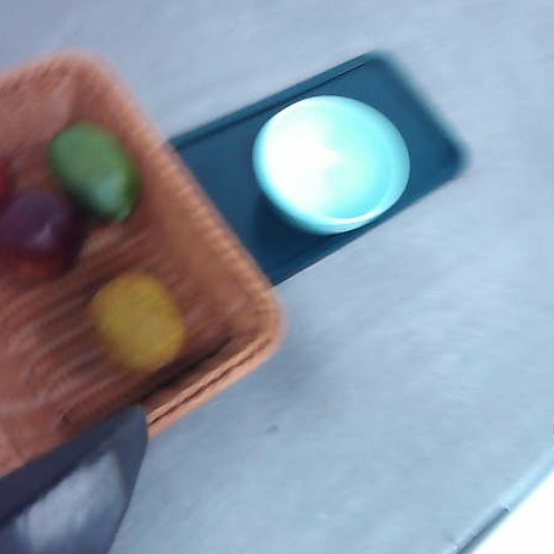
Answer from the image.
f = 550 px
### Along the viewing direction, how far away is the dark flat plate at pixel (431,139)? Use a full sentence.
Along the camera's viewing axis, the dark flat plate at pixel (431,139) is 55.7 centimetres out.

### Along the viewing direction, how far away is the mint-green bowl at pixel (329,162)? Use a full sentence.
Along the camera's viewing axis, the mint-green bowl at pixel (329,162) is 50.8 centimetres out.

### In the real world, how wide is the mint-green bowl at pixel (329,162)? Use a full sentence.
Measured across, the mint-green bowl at pixel (329,162) comes to 12.1 centimetres.

